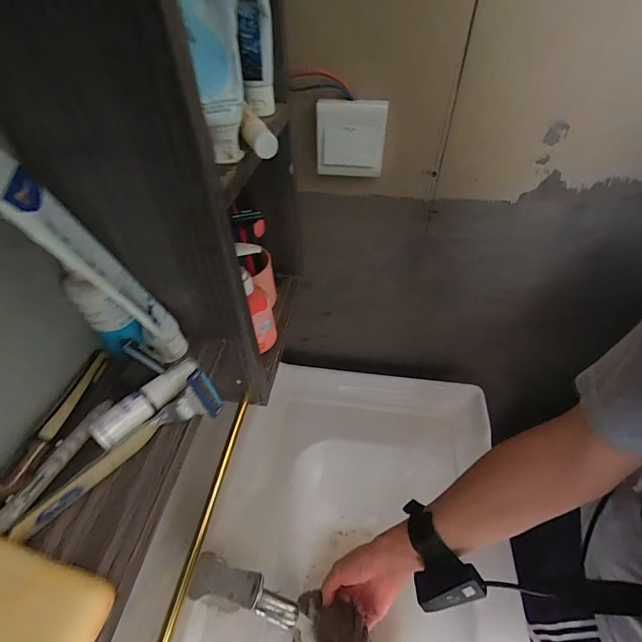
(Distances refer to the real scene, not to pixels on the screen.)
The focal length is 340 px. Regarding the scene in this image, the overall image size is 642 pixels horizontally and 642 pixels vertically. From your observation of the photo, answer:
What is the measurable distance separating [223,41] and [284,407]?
24.16 inches

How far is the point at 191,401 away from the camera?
9.56 inches

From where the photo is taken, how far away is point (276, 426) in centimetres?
68.4

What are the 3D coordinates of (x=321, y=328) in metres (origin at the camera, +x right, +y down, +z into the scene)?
(0.002, 0.017, 0.725)

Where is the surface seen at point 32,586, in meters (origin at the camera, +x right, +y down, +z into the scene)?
(-0.137, 0.126, 0.161)

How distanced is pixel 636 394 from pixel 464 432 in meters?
0.436

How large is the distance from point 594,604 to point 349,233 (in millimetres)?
575

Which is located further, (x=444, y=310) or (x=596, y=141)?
(x=444, y=310)

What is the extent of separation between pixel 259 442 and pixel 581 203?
0.656 metres

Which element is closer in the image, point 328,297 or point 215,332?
point 215,332

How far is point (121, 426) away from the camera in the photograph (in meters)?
0.225

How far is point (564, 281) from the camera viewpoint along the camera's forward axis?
573mm

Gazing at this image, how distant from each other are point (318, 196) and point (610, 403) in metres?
0.421

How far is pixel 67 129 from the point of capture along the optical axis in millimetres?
184

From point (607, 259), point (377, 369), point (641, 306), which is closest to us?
point (607, 259)

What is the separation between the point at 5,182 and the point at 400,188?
1.438 ft

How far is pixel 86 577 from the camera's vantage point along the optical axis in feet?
0.570

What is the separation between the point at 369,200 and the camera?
0.505 metres

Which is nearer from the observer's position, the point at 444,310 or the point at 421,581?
the point at 421,581

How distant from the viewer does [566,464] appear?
0.332m

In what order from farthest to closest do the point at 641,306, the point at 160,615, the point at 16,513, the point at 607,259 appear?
the point at 641,306 → the point at 607,259 → the point at 160,615 → the point at 16,513

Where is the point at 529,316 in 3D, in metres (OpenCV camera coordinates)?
(0.395, -0.008, 0.642)

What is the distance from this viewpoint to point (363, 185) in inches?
19.08
